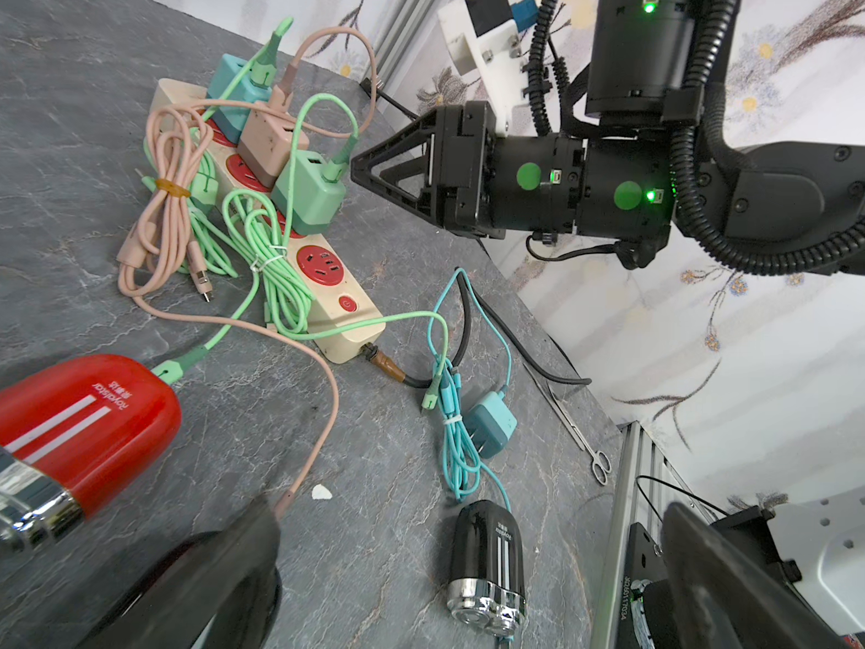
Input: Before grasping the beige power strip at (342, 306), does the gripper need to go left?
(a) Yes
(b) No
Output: a
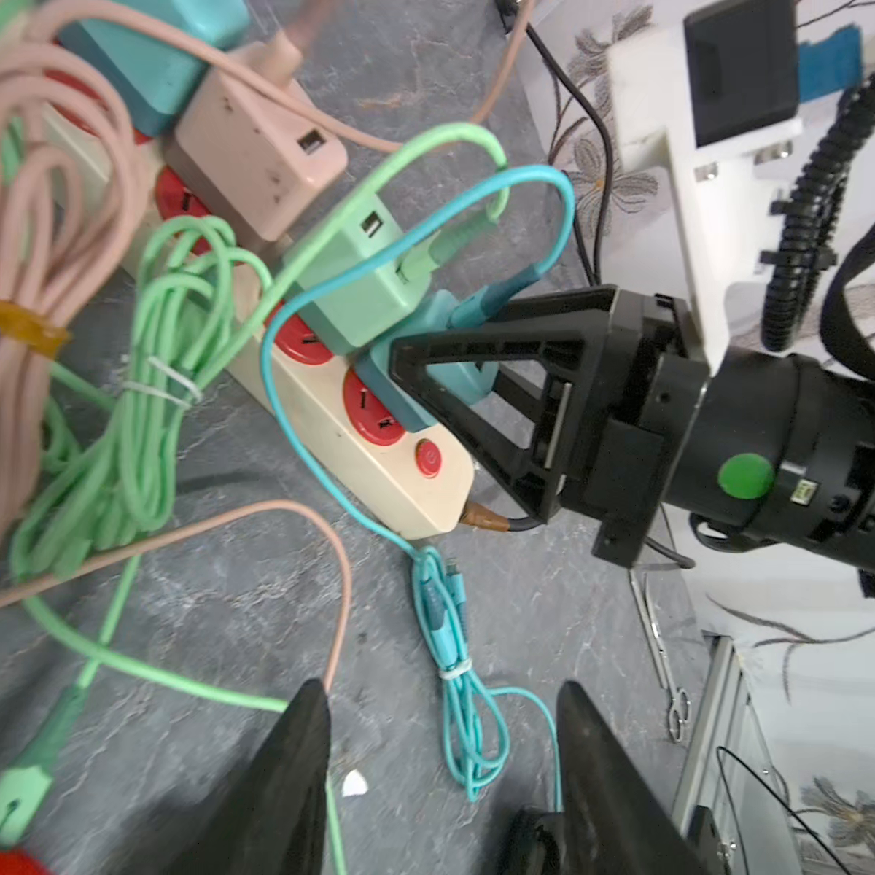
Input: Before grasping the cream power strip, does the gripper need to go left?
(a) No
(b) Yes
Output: b
